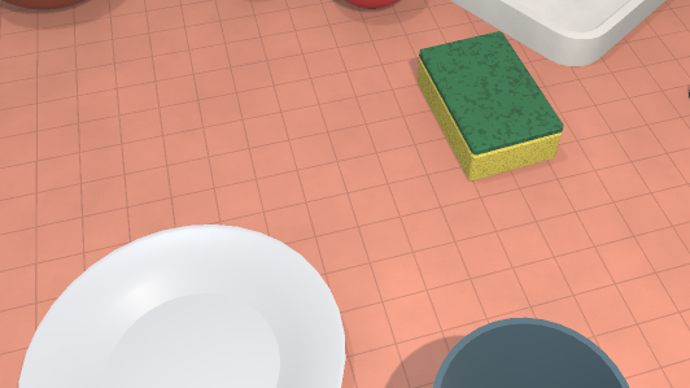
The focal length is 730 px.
Looking through the camera, the sponge at (488, 105) is about 48.4cm away.
The range from the camera to the plate at (183, 367) is 41.5cm.
From the lens, the spot at (594, 362) is about 31.5cm away.
